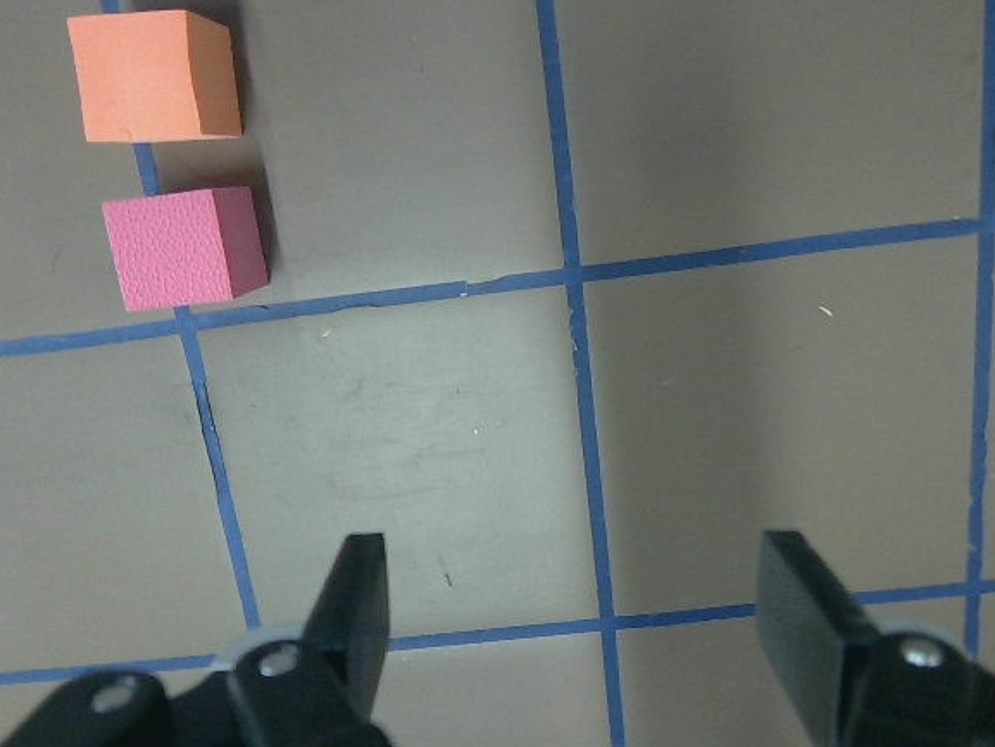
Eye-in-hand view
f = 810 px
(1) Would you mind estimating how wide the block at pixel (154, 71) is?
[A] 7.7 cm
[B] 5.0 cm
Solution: A
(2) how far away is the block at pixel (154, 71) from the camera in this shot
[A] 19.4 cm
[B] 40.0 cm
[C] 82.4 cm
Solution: B
